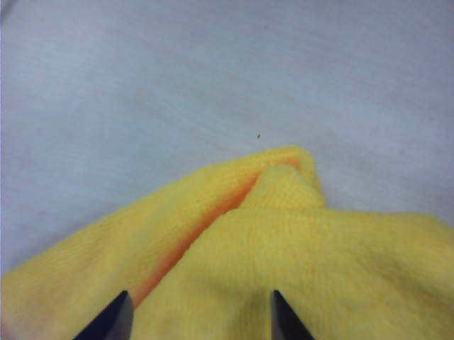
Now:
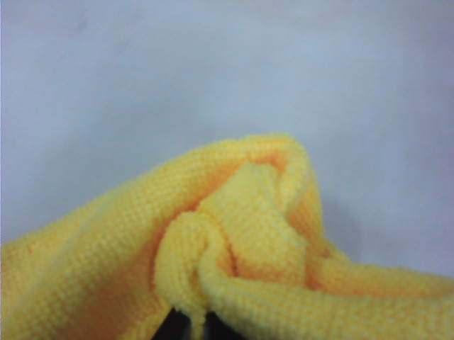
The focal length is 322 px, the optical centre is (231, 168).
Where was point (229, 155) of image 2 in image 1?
moved
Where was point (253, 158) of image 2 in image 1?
moved
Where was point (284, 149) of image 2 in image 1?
moved
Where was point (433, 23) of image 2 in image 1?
out of view
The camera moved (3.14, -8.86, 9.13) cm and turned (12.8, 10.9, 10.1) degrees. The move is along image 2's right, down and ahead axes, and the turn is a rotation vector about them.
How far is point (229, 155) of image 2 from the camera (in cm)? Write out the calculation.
Match in image 1: it moved, so can't triangulate
Estimated depth ≈ 11.1 cm
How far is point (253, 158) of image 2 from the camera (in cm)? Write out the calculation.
Match in image 1: it moved, so can't triangulate
Estimated depth ≈ 11.1 cm
